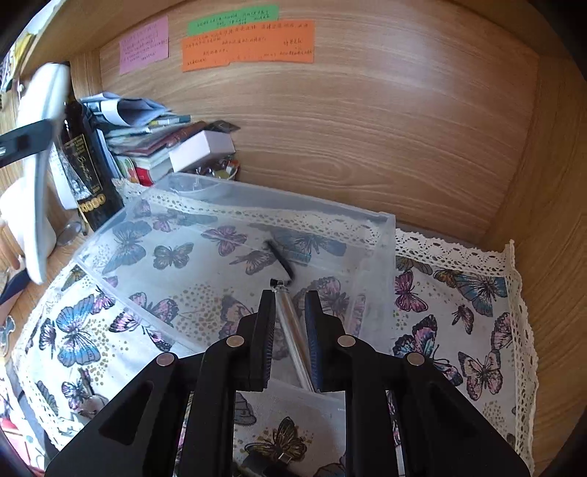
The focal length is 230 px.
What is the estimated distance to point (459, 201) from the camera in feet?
0.86

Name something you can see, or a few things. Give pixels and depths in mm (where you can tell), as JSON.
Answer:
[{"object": "clear plastic bin", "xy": [390, 257]}, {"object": "dark wine bottle", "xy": [86, 173]}, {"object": "slim silver metal rod", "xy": [294, 330], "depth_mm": 178}, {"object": "wooden side panel", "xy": [550, 184]}]

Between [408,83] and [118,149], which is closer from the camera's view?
[408,83]

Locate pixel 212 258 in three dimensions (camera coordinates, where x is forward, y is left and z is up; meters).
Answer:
(0.245, 0.085, -0.016)

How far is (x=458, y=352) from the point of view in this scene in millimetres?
156

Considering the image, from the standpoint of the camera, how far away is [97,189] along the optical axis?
0.24 metres

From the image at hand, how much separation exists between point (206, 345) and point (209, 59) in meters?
0.37

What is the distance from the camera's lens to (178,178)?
0.25 m

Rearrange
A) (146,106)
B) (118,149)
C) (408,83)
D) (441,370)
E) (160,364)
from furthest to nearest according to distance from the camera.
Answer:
(146,106) → (118,149) → (408,83) → (441,370) → (160,364)

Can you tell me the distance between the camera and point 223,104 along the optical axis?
0.29 m

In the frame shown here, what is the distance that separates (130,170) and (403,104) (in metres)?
0.39

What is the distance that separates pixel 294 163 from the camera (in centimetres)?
32.1

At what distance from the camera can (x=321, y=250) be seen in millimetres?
258

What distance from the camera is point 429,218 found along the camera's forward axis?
0.993 ft

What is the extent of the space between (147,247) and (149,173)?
112 mm

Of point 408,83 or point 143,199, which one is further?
point 143,199

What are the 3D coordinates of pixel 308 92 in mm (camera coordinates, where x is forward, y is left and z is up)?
(247, -26, 196)

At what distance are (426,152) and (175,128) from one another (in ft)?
1.16
